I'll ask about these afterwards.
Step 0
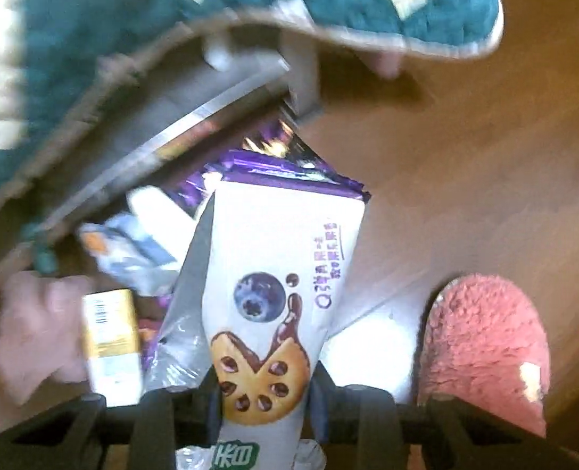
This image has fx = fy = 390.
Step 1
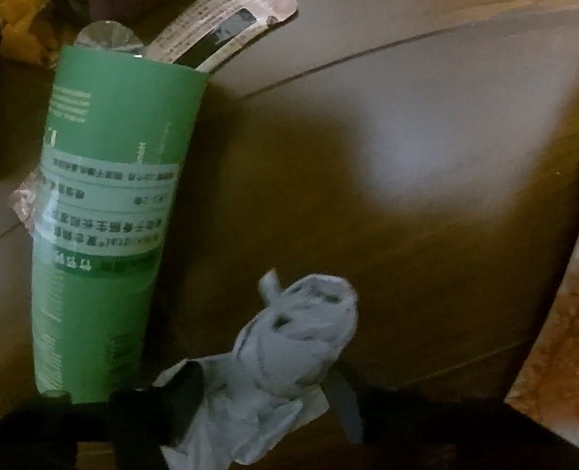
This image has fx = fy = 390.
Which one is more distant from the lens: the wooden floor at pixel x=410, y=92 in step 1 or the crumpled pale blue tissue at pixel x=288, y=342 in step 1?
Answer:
the wooden floor
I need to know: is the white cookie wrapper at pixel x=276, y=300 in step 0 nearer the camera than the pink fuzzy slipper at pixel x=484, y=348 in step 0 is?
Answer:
yes
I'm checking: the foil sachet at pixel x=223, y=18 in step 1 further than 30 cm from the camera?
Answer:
no
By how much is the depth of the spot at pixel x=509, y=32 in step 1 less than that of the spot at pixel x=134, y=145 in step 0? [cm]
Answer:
17.5 cm
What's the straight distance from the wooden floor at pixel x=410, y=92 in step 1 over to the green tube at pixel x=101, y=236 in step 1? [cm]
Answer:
approx. 12.9 cm
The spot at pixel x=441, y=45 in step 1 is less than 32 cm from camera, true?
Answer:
yes
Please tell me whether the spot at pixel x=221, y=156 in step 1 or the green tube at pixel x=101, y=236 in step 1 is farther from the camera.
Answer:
the spot at pixel x=221, y=156 in step 1
